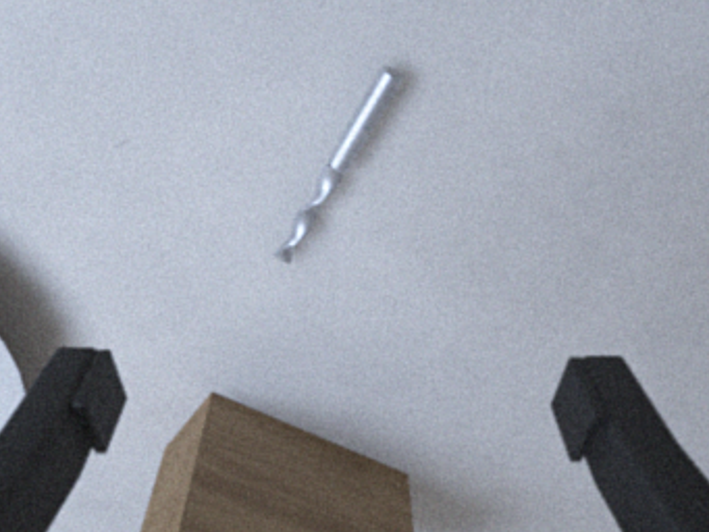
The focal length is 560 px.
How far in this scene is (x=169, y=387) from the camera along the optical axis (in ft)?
0.95

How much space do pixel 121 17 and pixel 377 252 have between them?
12.8 cm

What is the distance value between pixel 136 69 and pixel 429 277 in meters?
0.14

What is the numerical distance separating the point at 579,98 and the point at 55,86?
18.5 centimetres

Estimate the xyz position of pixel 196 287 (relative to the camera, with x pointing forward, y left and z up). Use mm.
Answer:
(250, 72, -10)

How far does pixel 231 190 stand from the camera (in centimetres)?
22.1

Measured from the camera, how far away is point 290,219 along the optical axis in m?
0.23

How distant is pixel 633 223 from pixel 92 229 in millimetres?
225

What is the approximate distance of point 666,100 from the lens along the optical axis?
20.3 centimetres

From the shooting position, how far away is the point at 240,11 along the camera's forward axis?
0.18 metres

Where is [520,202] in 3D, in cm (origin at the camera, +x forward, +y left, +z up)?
(22.7, -6.6, 2.5)

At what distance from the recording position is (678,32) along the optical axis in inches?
7.44

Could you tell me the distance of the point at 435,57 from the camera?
0.19 metres

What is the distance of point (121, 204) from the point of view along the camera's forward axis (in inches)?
8.81

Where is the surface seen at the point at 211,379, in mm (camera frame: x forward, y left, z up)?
(287, 76, -60)

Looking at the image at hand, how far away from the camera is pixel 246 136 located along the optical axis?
8.16 inches
